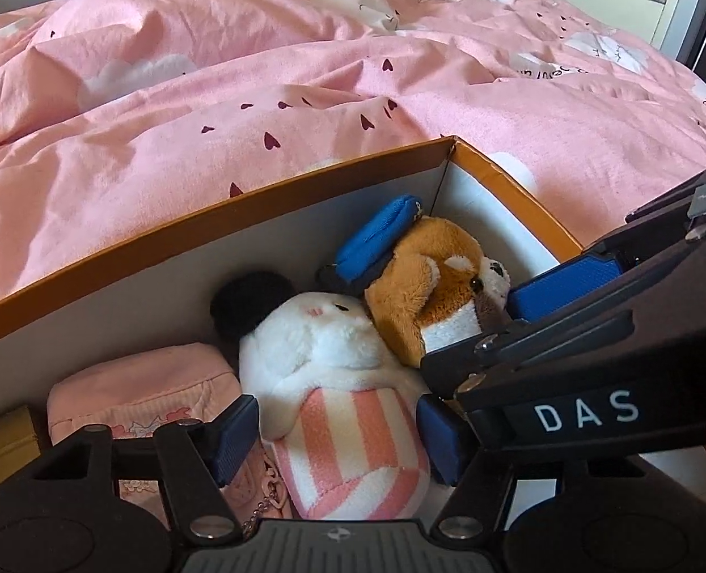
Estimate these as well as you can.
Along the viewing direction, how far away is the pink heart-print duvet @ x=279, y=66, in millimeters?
371 mm.
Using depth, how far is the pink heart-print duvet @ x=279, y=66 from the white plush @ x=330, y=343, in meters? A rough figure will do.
0.33 m.
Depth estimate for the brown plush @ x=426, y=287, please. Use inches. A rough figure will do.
6 in.
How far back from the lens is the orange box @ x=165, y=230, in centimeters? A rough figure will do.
14 cm.
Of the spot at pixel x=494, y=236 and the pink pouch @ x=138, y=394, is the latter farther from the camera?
No.
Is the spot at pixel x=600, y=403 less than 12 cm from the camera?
Yes.
